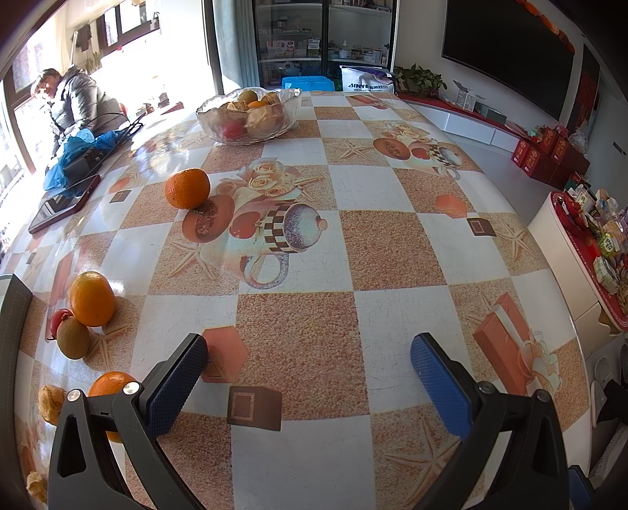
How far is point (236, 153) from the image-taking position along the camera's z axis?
0.23 metres

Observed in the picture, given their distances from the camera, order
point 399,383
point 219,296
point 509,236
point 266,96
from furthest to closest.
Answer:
point 266,96, point 509,236, point 219,296, point 399,383

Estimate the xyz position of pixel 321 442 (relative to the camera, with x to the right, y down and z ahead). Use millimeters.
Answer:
(6, 77, 86)

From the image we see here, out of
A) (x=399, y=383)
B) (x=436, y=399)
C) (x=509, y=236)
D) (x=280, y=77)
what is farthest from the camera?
(x=280, y=77)

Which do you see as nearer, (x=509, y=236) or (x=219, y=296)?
(x=219, y=296)

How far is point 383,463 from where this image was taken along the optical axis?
0.08 meters

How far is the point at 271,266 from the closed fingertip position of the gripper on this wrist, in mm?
42

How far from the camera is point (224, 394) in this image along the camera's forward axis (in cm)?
9.8

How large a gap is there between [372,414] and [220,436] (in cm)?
7.1

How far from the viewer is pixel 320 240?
15.2cm

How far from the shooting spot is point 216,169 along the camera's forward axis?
20.8cm

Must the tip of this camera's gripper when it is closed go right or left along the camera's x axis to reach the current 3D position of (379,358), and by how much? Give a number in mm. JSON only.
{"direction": "right", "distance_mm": 35}

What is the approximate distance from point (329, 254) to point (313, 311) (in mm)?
39

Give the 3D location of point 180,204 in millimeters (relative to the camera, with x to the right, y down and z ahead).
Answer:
(-95, -47, 157)

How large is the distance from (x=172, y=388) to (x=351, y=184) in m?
0.18

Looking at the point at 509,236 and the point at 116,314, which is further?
the point at 509,236

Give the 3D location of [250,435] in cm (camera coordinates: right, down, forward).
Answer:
(-2.6, 7.5, 8.7)

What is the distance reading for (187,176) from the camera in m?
0.15

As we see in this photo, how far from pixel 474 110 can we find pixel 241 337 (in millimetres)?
2488

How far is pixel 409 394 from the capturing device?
0.318 ft

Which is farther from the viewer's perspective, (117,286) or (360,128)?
(360,128)

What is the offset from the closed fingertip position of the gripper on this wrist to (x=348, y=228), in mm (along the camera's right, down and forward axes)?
(27, -61, 28)

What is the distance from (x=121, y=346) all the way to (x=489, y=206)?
0.31m

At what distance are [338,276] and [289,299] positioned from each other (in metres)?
0.03

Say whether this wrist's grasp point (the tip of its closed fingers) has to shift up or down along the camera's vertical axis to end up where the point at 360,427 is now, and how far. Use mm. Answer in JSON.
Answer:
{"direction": "down", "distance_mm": 37}

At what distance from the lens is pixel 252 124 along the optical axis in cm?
20.2

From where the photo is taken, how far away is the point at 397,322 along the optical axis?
4.70 inches
